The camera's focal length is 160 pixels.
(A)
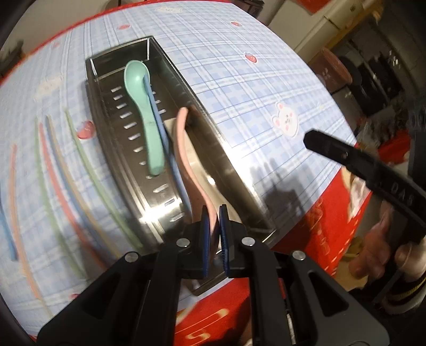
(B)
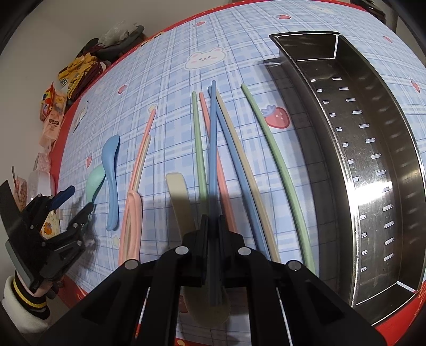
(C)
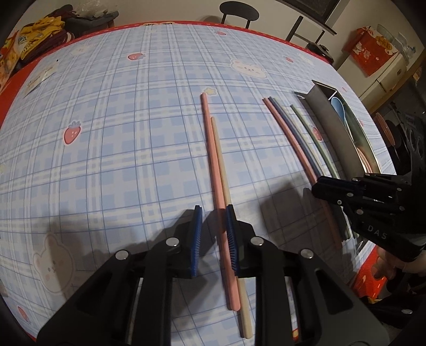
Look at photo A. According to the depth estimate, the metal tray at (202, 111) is 14.5 centimetres from the camera.
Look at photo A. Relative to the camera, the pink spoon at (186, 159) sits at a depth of 12.8 centimetres.
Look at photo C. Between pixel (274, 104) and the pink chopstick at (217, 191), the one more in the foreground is the pink chopstick at (217, 191).
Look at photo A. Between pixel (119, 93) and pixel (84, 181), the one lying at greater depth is pixel (119, 93).
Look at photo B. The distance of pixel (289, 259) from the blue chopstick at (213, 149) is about 11.8 centimetres.
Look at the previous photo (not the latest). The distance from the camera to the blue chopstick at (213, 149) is 15.2 centimetres.
